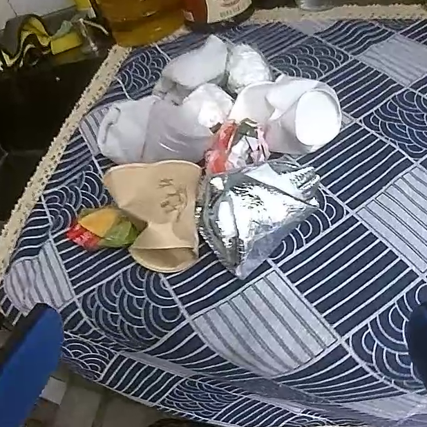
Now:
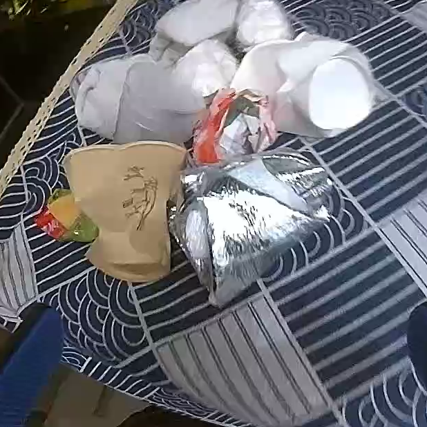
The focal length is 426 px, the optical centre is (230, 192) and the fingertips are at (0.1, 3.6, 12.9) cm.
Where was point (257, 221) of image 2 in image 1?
[269, 208]
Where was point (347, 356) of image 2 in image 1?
[347, 304]
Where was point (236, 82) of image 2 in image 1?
[234, 114]
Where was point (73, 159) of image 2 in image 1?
[112, 176]
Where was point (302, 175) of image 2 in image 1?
[299, 173]
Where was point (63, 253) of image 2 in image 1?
[96, 260]
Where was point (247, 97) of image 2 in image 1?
[248, 123]
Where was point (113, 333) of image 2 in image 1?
[152, 315]
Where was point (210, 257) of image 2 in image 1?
[237, 236]
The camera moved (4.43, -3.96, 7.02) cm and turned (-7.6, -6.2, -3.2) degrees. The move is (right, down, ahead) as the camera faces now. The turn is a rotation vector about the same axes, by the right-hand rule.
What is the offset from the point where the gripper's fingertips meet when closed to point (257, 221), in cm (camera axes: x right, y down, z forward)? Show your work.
Same point in image 1: (269, 208)
Lens distortion: small
Without the rotation = (269, 208) rotated by (7.6, 6.2, 3.2) degrees = (317, 155)
Shift in y = 155 - 221 = -66 px
Pixels from centre = 155 - 192 = -37 px
Depth = (focal length × move down - pixels from centre × move ahead) / shift = (426 × (-3.96) - (-37) × 7.02) / (-66) = (-1686.96 - (-259.74)) / (-66) = -1427.22 / (-66) = 21.6 cm
Right of the camera = (x - centre x) × depth / focal length = (257 - 230) × 21.6 / 426 = 1.4 cm
Down from the camera = (y - centre y) × depth / focal length = (221 - 192) × 21.6 / 426 = 1.5 cm
Offset = (right, down, depth) - fingertips = (1.4, 1.5, 21.6) - (0.1, 3.6, 12.9) = (1.3, -2.1, 8.7) cm
Would the fingertips close on that exact spot? no
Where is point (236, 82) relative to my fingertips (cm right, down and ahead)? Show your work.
Same point in image 1: (234, 114)
Lens distortion: small
Without the rotation = (234, 114) rotated by (7.6, 6.2, 3.2) degrees = (287, 55)
Shift in x = 287 - 236 = 51 px
Pixels from centre = 287 - 230 = 57 px
Depth = (focal length × move right - pixels from centre × move ahead) / shift = (426 × 4.43 - 57 × 7.02) / 51 = (1887.18 - 400.14) / 51 = 1487.04 / 51 = 29.2 cm
Right of the camera ≈ 0.4 cm
Down from the camera ≈ -7.7 cm
Offset = (right, down, depth) - fingertips = (0.4, -7.7, 29.2) - (0.1, 3.6, 12.9) = (0.3, -11.3, 16.3) cm
Would the fingertips close on that exact spot? no
